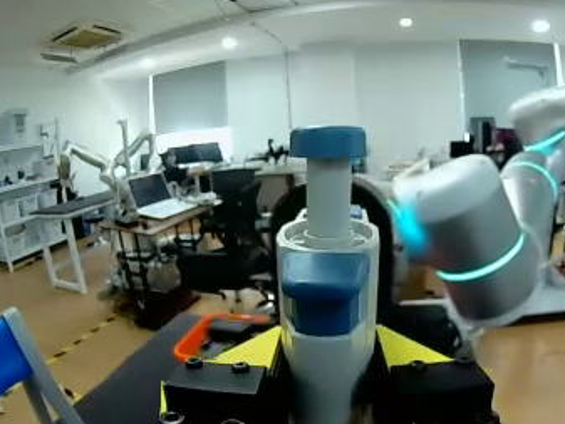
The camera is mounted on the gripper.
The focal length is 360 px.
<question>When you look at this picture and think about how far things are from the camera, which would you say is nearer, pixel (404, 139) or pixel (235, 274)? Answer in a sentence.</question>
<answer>Pixel (235, 274) is in front.</answer>
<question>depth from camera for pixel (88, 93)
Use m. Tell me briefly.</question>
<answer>About 4.95 m.</answer>
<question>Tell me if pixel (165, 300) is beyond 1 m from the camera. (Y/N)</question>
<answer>Y</answer>
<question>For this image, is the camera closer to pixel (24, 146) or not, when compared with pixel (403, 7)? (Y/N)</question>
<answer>N</answer>
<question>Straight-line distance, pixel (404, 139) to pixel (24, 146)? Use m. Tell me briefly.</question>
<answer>~5.29 m</answer>
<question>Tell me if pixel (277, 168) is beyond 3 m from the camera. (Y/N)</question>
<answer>Y</answer>
